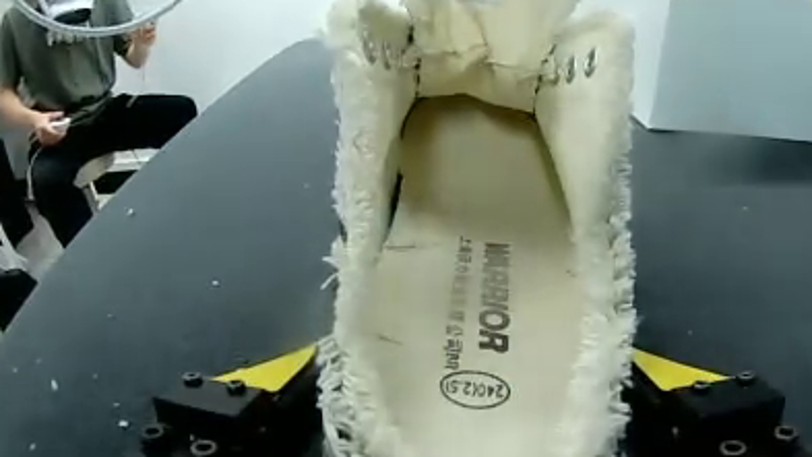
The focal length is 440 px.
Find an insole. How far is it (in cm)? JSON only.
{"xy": [474, 311], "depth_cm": 12.0}
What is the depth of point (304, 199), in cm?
21.4
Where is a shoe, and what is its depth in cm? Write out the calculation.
Location: (478, 352)
Opposite edges: (344, 234), (629, 240)
Span in pixels = √((629 − 344)² + (240 − 234)²) = 285 px
Real span ≈ 6.4 cm
Distance from the camera = focal length × real span ÷ span in pixels = 440 × 6.4 ÷ 285 = 9.9 cm
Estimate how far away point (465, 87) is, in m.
0.17
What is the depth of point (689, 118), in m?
0.33
